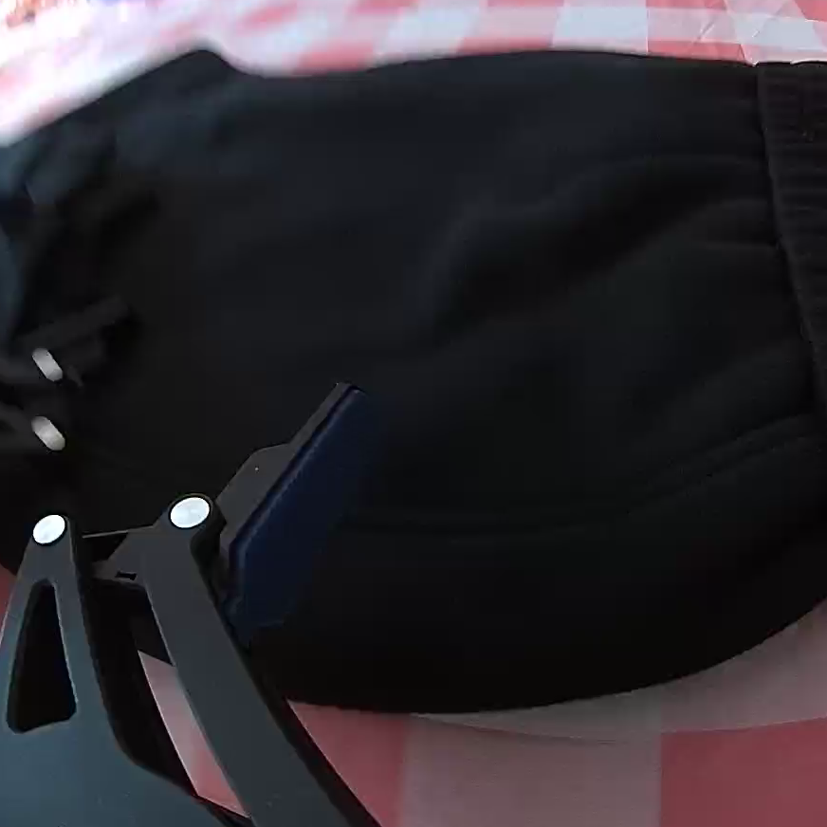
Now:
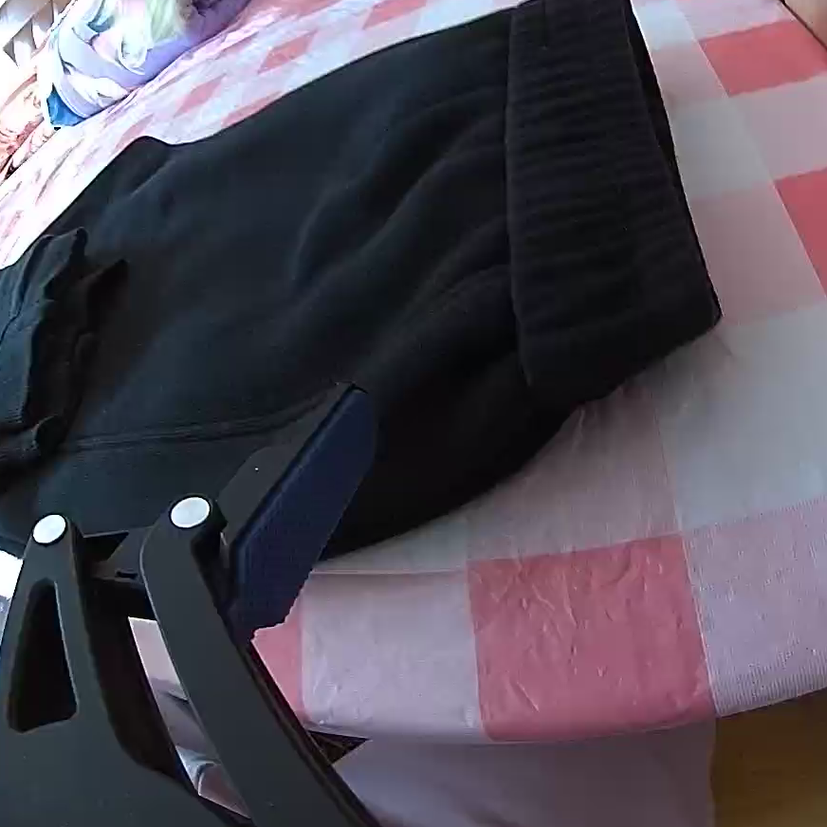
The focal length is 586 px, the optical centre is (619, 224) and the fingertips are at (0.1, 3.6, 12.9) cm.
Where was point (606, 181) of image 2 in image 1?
out of view
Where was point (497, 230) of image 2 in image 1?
[789, 372]
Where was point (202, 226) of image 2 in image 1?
[273, 187]
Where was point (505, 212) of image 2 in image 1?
[804, 351]
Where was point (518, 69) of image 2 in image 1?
[779, 152]
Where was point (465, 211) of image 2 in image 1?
[725, 327]
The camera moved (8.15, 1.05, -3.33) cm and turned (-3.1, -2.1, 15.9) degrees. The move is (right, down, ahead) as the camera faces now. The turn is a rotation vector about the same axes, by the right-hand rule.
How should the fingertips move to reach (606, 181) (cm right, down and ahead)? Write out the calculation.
Same point in image 1: out of view, so can't triangulate
Estimated depth ≈ 16.0 cm
Right of the camera = (x − centre x) × depth / focal length = (606 − 619) × 16.0 / 586 = -0.4 cm
Down from the camera = (y − centre y) × depth / focal length = (181 − 224) × 16.0 / 586 = -1.2 cm
Offset = (right, down, depth) − fingertips = (-0.4, -1.2, 16.0) − (0.1, 3.6, 12.9) = (-0.5, -4.8, 3.1) cm
Between the fingers? no
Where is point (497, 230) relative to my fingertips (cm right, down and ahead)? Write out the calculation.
Same point in image 1: (789, 372)
Lens distortion: small
Without the rotation = (789, 372) rotated by (3.1, 2.1, -15.9) degrees = (840, 286)
Parallax in x = 840 − 497 = 343 px
Pixels from centre = 840 − 619 = 221 px
Depth = (focal length × move right − pixels from centre × move ahead) / parallax = (586 × 8.15 − 221 × (-3.33)) / 343 = (4775.9 − (-735.93)) / 343 = 5511.83 / 343 = 16.1 cm
Right of the camera = (x − centre x) × depth / focal length = (497 − 619) × 16.1 / 586 = -3.4 cm
Down from the camera = (y − centre y) × depth / focal length = (230 − 224) × 16.1 / 586 = 0.2 cm
Offset = (right, down, depth) − fingertips = (-3.4, 0.2, 16.1) − (0.1, 3.6, 12.9) = (-3.5, -3.4, 3.2) cm
Between the fingers? no
